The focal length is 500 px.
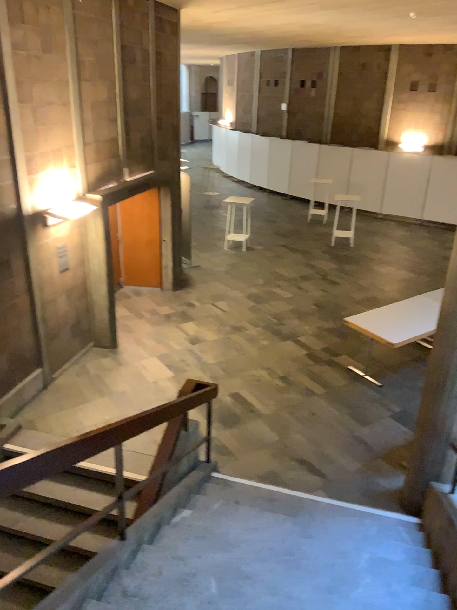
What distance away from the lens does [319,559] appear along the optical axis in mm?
3346

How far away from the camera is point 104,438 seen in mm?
2598

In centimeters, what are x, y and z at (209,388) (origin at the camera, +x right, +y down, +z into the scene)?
(-15, 75, 418)

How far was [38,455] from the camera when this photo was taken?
208cm

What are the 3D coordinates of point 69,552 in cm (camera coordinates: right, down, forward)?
(-89, 142, 281)

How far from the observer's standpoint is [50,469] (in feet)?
7.00

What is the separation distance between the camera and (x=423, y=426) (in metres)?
4.34

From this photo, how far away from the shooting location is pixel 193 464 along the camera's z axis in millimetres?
4629

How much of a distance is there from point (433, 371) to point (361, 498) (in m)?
1.49

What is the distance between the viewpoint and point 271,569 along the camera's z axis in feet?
10.1

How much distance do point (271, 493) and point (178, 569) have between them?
5.67 ft

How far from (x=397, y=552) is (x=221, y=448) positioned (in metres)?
1.91

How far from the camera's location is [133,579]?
2.73m

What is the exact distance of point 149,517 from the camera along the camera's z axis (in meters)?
3.50

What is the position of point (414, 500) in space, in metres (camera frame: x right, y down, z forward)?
(1.66, 1.80, 4.48)
